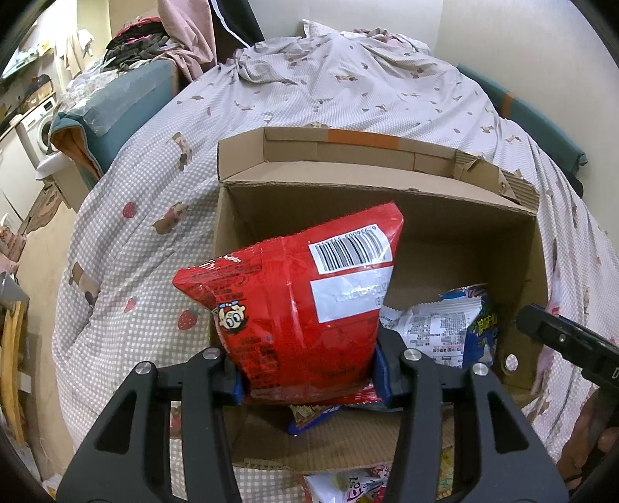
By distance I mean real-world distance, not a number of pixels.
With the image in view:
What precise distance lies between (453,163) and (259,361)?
0.362 m

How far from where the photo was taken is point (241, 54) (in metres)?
0.728

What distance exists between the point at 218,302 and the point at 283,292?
25 millimetres

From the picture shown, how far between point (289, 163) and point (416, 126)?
39.8 centimetres

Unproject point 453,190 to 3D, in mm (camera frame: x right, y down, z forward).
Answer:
(114, -46, 162)

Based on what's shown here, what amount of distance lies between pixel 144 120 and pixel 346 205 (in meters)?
0.454

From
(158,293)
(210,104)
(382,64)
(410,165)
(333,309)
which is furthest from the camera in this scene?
(382,64)

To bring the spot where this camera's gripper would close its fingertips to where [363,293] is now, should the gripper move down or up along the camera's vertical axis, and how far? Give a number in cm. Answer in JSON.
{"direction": "up", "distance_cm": 2.0}

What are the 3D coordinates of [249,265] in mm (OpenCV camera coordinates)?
(-22, 6, 85)

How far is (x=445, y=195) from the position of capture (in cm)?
14.4

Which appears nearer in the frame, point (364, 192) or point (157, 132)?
point (364, 192)

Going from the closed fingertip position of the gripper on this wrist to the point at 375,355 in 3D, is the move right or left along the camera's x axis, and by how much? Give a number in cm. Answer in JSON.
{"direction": "right", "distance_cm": 2.5}

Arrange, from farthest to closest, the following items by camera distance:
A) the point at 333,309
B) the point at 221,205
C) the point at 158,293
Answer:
the point at 158,293 > the point at 221,205 > the point at 333,309

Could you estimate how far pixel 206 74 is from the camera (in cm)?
57.9

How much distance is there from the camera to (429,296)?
224 mm

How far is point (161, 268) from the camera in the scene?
251 millimetres

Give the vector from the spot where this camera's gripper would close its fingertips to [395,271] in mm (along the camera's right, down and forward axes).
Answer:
(86, -12, 100)

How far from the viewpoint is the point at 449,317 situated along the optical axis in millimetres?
150

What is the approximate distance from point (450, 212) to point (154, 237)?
12.65 inches

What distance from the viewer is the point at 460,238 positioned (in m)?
0.222

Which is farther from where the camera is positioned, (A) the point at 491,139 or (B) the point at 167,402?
(A) the point at 491,139

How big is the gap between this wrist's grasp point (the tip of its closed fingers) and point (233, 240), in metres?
0.069

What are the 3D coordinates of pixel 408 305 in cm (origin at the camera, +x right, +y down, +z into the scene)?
(9.8, 5.8, 22.1)

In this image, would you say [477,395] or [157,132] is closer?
[477,395]

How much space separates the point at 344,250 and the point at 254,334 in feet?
0.140

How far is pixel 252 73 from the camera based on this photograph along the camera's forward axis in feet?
2.159

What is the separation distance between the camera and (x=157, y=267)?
0.827 ft
